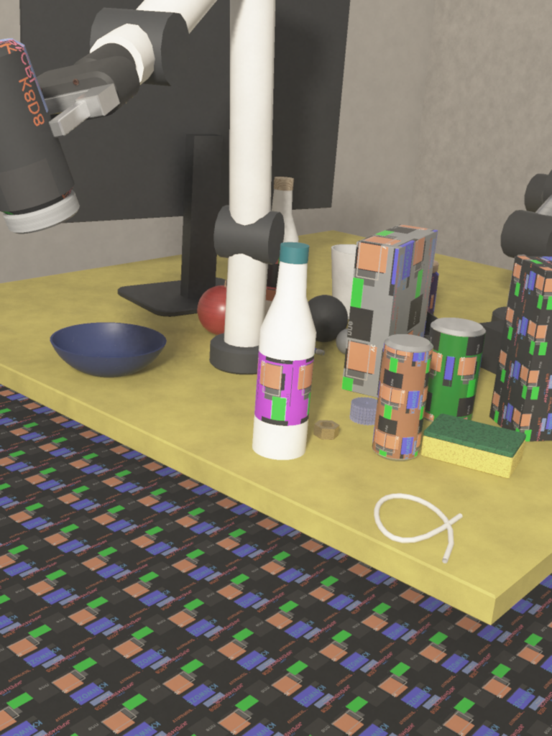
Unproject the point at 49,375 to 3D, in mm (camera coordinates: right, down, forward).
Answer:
(-294, 10, 1177)

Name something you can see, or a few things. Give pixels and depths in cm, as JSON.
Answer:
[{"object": "bottle", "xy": [285, 362], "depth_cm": 94.8}, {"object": "ball", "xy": [328, 317], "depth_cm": 135.1}]

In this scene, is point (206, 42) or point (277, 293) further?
point (206, 42)

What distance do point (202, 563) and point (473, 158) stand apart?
347.9cm

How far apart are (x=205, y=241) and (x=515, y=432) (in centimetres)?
69.4

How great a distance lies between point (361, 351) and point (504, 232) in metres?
0.429

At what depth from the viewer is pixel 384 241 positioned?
1148 millimetres

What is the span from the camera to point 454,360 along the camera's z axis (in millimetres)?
1077

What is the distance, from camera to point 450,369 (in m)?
1.082

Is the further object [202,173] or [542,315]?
[202,173]

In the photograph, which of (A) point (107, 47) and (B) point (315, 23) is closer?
(A) point (107, 47)

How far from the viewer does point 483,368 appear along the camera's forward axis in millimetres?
1327

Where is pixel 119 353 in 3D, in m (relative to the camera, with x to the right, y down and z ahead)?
(-0.217, -0.019, 1.255)

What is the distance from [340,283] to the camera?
59.31 inches

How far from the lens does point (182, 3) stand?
2.975 ft

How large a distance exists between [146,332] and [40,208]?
1.961ft

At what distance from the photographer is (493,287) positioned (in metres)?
1.812

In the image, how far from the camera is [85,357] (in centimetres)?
113.3
